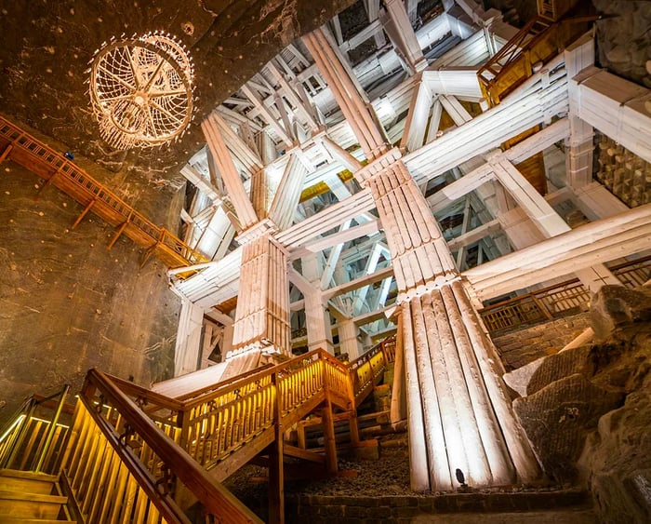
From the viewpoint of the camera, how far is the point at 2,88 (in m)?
6.63

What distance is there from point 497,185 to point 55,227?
13.0 metres

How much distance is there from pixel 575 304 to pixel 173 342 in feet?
40.2

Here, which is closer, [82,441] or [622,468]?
[622,468]

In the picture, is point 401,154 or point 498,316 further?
point 498,316

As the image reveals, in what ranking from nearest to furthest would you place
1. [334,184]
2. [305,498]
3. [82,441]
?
[82,441], [305,498], [334,184]

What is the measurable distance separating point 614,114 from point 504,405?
4.62 meters

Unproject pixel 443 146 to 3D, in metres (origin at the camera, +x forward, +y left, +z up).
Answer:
(6.36, -2.60, 2.55)

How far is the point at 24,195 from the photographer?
6613mm

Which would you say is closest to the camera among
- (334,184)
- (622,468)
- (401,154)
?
(622,468)

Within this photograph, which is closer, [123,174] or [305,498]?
[305,498]

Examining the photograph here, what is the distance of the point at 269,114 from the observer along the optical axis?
371 inches

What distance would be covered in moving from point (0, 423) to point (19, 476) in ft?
13.7

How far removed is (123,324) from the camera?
302 inches

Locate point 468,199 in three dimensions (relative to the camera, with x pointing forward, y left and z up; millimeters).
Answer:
(12969, -6441, 2811)

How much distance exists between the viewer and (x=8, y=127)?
6445mm

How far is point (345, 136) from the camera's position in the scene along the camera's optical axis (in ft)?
32.0

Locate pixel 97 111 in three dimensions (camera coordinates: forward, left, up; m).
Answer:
(5.33, 4.24, 2.79)

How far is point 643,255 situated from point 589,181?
3.35 metres

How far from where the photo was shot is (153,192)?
9836 mm

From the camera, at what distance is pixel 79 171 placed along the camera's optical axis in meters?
7.36

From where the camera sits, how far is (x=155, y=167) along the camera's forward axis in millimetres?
9586

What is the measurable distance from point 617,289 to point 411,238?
2.98 m
